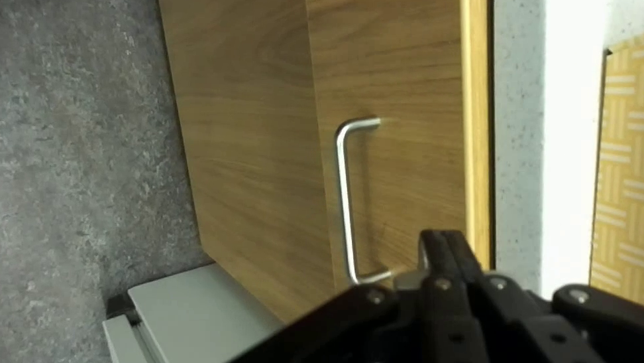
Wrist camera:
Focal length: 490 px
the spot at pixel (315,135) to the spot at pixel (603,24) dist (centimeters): 25.5
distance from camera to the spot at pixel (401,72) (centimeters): 26.8
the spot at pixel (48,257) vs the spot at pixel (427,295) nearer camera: spot at pixel (427,295)
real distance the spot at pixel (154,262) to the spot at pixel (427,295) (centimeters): 94.0
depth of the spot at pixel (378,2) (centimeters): 27.5
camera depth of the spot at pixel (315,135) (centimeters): 43.5
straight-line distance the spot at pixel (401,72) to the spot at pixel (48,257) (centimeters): 84.1
